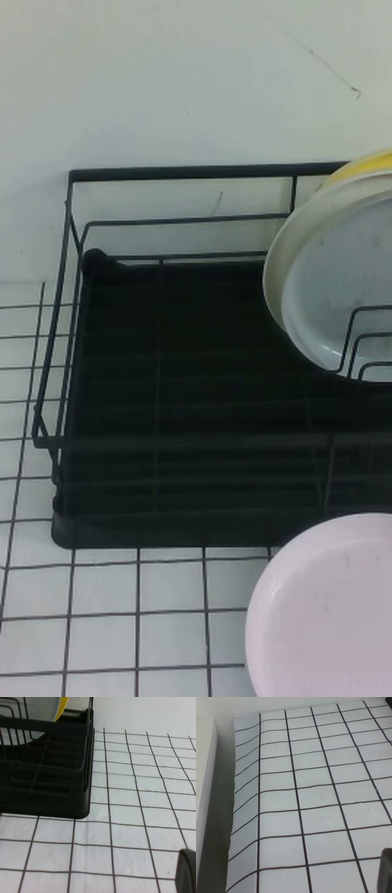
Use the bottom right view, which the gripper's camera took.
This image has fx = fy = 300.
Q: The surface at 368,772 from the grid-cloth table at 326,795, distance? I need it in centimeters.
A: 9.4 cm
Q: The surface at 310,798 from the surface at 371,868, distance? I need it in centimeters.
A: 15.0 cm
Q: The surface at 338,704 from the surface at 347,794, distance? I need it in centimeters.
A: 33.1 cm
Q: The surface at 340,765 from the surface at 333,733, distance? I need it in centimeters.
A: 11.7 cm
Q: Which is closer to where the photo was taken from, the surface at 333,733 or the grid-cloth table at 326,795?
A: The grid-cloth table at 326,795
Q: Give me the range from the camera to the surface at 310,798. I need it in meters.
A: 0.480 m
